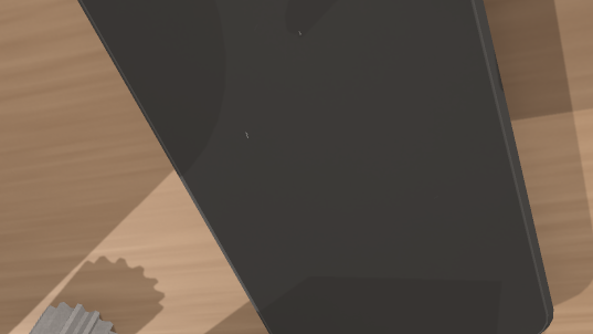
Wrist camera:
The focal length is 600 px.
the spot at (299, 323) → the phone at (337, 146) length - 56 millimetres
depth reading for the phone at (337, 146) - 125 millimetres
the spot at (32, 97) camera range - 140 millimetres
camera-to-spot at (582, 257) distance - 141 millimetres
depth to the spot at (10, 250) - 171 millimetres
